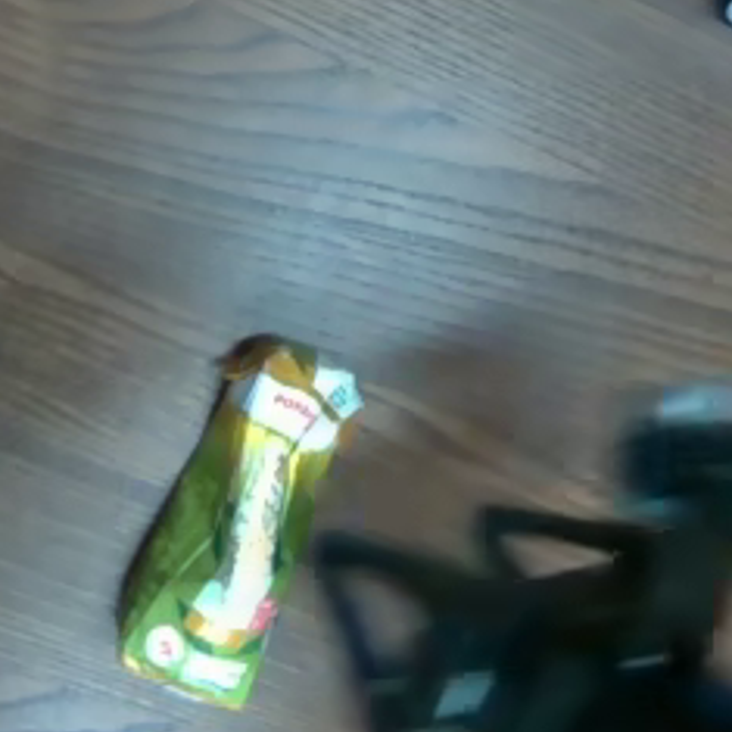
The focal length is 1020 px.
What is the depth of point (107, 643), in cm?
41.6
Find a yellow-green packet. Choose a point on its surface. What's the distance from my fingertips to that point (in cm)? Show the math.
Where the fingertips would meet: at (311, 605), depth ≈ 9.5 cm
Yellow-green packet: at (228, 537), depth ≈ 37.7 cm
Ahead = object depth - fingertip depth = 37.7 - 9.5 = 28.2 cm
Right of the fingertips ≈ -3.4 cm
Down from the fingertips ≈ 7.4 cm
Total distance = √(ahead² + right² + down²) = √(28.2² + (-3.4)² + 7.4²) = 29.4 cm
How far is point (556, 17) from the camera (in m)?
0.443
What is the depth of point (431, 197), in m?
0.435
